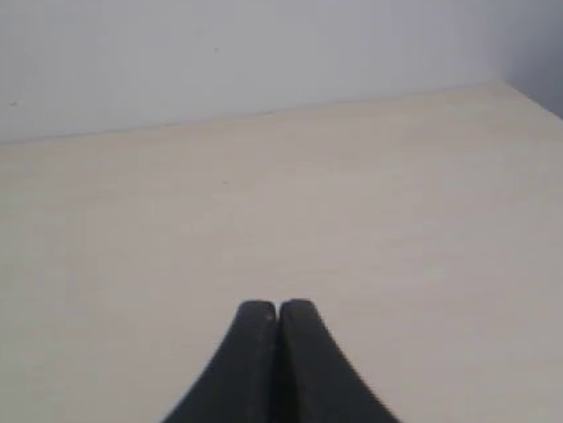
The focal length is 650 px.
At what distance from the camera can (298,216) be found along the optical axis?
0.526m

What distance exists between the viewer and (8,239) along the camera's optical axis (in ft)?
1.694

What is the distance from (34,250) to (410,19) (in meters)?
0.436

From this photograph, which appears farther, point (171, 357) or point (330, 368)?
point (171, 357)

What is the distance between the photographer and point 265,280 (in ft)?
1.498

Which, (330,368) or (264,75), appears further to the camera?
(264,75)

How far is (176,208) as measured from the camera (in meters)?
0.547

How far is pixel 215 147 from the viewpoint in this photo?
64.2 centimetres

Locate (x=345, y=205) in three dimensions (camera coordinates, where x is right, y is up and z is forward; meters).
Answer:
(0.053, 0.005, 0.536)

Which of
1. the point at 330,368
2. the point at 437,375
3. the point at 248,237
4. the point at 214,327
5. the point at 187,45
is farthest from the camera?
the point at 187,45

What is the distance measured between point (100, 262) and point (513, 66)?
1.672 ft

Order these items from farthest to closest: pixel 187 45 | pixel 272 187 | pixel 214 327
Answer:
pixel 187 45
pixel 272 187
pixel 214 327

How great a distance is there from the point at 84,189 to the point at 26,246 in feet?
0.296

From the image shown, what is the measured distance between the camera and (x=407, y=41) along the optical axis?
2.259 ft

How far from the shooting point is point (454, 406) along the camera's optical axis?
1.173 ft

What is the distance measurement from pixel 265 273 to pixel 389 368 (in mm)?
119

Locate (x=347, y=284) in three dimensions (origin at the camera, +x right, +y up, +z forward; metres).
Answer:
(0.045, -0.050, 0.448)

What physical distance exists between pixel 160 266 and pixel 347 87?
13.08 inches

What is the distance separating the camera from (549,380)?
370 mm

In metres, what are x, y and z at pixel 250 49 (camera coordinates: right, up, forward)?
(-0.033, 0.168, 0.662)

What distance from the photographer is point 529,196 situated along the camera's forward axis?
21.08 inches

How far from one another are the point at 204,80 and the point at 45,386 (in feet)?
1.247
